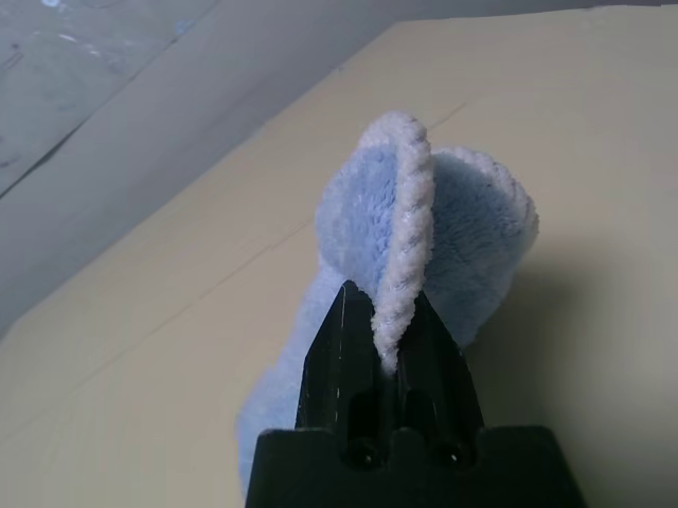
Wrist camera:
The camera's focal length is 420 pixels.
(1) In this picture, how far from the camera is point x=87, y=61?
Solution: approx. 69.5 centimetres
(2) In this picture, how far from the camera is the towel near x=466, y=242?
Solution: approx. 12.7 centimetres
(3) In this picture, how far from the camera is point x=192, y=33?
Solution: approx. 70.0 centimetres
(4) In this picture, how far from the camera is point x=73, y=73?
Solution: approx. 69.9 centimetres
